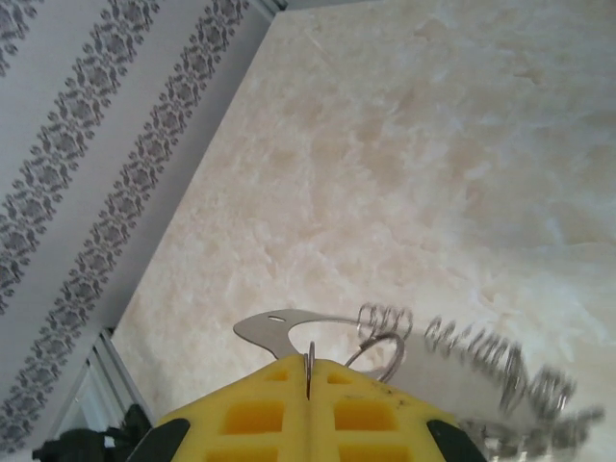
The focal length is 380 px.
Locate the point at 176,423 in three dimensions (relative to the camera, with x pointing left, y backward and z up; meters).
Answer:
(0.022, -0.062, -0.031)

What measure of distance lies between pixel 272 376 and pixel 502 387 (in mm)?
287

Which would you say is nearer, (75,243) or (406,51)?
(406,51)

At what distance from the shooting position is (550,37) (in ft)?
1.208

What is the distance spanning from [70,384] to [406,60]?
32.79 inches

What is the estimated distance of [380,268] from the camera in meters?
0.405

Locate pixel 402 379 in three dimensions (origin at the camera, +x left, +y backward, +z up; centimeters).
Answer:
(-8.8, -35.0, -13.4)

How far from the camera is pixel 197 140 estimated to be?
755mm

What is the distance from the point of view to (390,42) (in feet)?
1.653

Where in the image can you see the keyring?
(310, 365)

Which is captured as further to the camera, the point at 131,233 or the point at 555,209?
the point at 131,233

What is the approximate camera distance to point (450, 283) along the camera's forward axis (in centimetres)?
35.3

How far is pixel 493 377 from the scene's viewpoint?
305 mm

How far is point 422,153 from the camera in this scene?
41.8 cm

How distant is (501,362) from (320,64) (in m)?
0.482

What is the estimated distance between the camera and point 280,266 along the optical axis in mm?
499

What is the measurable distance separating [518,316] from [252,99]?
551mm

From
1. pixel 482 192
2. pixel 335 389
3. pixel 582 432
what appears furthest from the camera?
pixel 482 192
